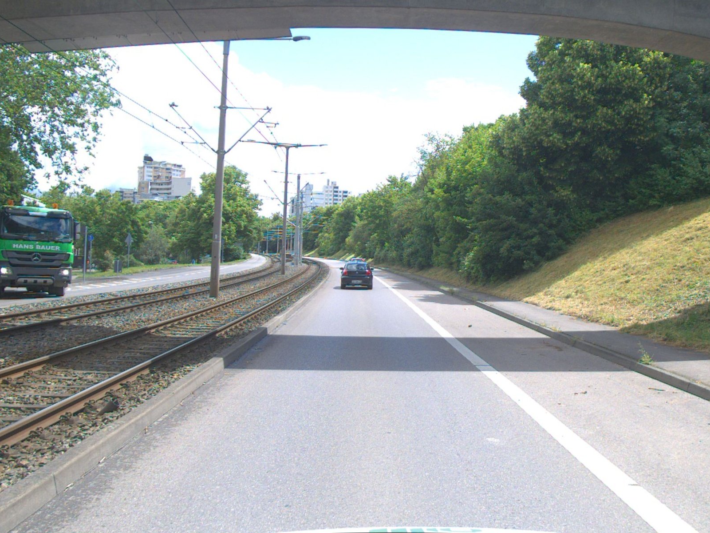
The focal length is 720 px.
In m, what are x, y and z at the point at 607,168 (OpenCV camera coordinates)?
(10.91, -4.02, 30.44)

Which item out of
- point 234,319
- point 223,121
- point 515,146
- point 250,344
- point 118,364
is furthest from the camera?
point 515,146

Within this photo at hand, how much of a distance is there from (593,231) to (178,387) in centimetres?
2630

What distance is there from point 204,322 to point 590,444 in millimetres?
14226

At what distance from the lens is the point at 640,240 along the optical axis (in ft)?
85.0

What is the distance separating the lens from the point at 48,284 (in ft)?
86.7

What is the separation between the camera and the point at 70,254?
26.8m

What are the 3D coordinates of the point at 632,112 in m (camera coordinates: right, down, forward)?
(11.43, -6.06, 29.02)

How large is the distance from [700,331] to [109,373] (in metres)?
10.9

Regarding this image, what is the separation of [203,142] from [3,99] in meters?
7.02

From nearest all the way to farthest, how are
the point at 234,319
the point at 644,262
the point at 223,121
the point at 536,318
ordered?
the point at 536,318
the point at 234,319
the point at 644,262
the point at 223,121

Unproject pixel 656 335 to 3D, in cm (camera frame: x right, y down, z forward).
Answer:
(605, 132, 1415)

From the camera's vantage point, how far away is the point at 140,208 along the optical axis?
73.2m

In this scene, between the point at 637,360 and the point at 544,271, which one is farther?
the point at 544,271

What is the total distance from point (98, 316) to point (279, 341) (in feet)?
21.4

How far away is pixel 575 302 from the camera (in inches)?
877

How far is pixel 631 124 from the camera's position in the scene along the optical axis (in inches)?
1177

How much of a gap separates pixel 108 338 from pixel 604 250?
19.4m

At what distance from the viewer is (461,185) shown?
41.8 m

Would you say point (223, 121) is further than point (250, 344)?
Yes

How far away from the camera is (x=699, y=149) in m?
28.9

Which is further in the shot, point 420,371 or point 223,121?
point 223,121

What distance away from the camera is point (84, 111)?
1059 inches
